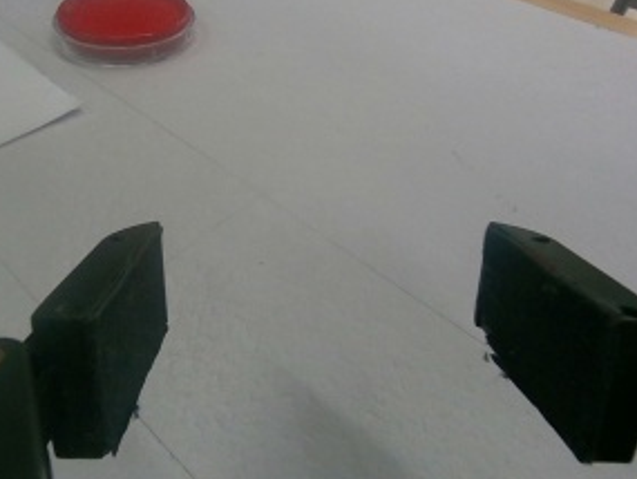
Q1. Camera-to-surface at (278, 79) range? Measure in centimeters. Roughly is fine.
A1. 26 cm

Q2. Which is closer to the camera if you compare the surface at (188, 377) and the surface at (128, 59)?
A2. The surface at (188, 377)

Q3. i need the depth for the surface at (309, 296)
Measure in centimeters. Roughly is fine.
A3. 17 cm

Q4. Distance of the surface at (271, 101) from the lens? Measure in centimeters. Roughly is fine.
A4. 25 cm

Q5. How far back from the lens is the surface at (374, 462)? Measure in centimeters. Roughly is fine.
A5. 14 cm

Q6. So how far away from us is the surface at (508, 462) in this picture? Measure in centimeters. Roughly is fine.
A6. 14 cm

